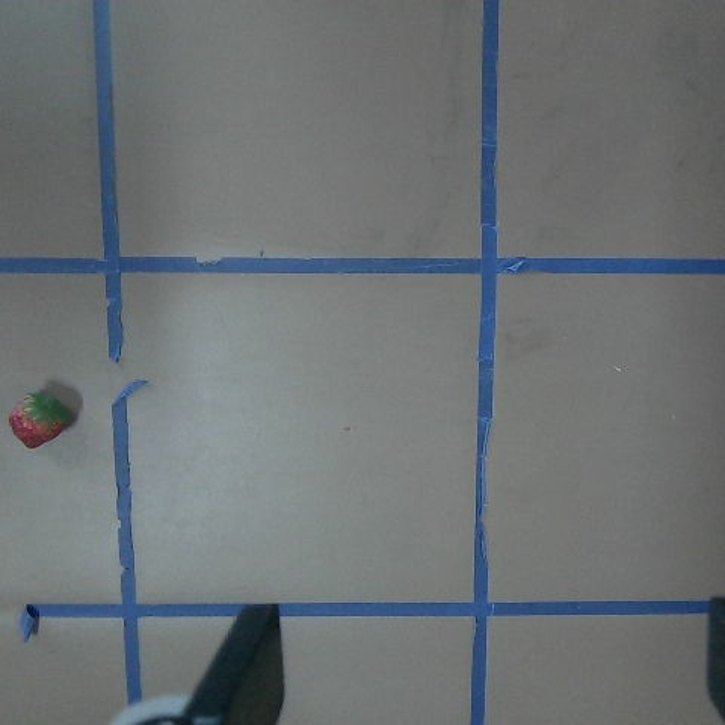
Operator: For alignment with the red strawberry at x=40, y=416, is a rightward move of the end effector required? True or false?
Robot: False.
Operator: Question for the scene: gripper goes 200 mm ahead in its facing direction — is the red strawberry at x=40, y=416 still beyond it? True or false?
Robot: True.
